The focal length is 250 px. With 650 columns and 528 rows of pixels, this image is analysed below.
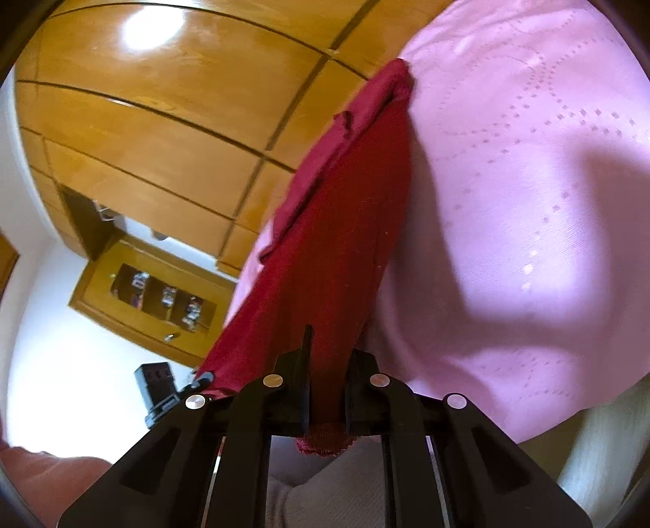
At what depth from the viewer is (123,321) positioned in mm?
1740

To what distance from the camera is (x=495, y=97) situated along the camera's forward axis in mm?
105

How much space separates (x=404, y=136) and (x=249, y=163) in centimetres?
67.8

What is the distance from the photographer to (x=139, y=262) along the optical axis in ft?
6.700

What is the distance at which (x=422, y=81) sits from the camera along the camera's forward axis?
0.685 ft

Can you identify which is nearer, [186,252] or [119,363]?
[119,363]

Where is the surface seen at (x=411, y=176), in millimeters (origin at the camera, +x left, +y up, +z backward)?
(-66, 69, -169)

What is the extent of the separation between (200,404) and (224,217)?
3.383 ft

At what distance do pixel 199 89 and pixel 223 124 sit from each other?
0.481ft

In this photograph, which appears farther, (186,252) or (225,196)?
(186,252)

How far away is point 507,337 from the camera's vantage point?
0.074 meters

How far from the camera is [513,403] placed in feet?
0.207

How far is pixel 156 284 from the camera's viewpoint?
2.147 meters

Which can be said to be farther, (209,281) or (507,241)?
(209,281)

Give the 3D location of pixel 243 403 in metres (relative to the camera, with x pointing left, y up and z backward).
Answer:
(0.024, -0.041, -0.066)

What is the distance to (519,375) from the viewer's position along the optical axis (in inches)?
2.55

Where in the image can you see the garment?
(349, 228)

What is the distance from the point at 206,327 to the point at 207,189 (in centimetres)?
179.7
